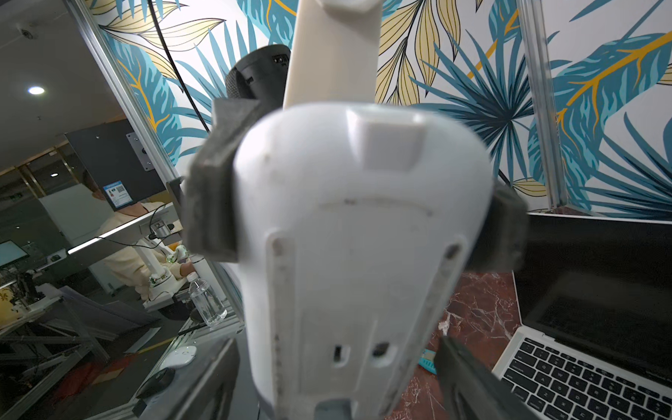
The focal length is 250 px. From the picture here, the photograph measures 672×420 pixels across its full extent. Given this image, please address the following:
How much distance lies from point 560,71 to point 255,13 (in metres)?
0.752

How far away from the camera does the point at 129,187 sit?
758 mm

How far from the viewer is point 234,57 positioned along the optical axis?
629 mm

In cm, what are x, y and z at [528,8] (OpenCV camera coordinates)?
(46.5, -45.4, 59.8)

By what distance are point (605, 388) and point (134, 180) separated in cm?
109.9

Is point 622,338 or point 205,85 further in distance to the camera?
point 205,85

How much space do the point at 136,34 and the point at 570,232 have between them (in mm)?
944

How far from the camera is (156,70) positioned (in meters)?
0.628

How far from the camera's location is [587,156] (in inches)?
24.57

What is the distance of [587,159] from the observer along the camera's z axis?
627mm

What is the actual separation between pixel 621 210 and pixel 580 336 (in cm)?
40.3

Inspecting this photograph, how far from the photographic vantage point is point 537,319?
421 millimetres

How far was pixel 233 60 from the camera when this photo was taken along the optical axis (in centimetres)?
62.9

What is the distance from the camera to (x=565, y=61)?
584 millimetres

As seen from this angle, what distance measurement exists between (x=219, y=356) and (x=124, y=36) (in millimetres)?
830

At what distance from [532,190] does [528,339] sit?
0.499 metres

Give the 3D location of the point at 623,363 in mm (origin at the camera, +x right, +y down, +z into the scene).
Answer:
(396, 197, 348)

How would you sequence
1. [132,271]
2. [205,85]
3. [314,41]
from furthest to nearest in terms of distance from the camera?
[132,271] > [205,85] > [314,41]

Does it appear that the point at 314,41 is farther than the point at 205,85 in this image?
No

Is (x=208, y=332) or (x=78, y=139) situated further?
(x=208, y=332)

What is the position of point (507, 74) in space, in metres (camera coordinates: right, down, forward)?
(0.453, -0.334, 0.659)

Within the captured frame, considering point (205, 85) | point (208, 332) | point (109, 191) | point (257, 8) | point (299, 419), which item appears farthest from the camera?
point (208, 332)

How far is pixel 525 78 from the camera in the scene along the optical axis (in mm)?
663
